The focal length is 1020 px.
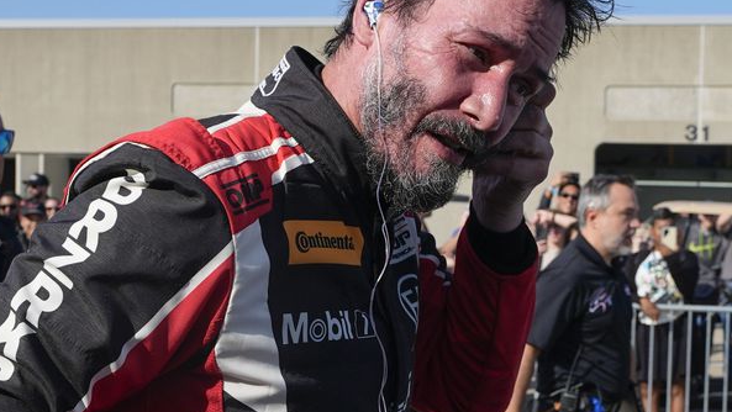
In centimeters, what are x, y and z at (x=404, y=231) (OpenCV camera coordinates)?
(8, 5, 202)

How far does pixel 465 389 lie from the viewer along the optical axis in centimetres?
219

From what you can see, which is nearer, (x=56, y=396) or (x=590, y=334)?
(x=56, y=396)

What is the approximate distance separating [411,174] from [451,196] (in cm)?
9

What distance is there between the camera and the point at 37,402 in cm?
134

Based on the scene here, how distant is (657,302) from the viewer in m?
8.24

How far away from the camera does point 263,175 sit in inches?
62.0

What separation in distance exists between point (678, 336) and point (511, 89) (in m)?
7.14

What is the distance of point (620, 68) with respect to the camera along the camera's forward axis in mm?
20830

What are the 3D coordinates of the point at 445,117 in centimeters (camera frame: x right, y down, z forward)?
(13, -15, 171)

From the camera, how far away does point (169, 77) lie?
22804 mm

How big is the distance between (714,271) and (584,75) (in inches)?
451

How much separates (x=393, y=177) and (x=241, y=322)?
1.35ft

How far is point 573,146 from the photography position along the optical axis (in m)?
21.0

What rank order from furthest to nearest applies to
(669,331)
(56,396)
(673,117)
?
(673,117) > (669,331) > (56,396)

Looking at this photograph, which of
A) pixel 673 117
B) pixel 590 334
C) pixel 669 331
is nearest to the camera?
pixel 590 334

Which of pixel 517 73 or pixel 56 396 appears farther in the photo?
pixel 517 73

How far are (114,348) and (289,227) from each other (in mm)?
342

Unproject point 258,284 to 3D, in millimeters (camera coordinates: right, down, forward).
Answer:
(-157, 114, 1499)

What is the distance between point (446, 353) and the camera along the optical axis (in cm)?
219

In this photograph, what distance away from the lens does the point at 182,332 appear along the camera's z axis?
4.64 feet

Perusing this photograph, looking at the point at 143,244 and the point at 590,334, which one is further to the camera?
the point at 590,334

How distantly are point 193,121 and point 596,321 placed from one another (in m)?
4.15
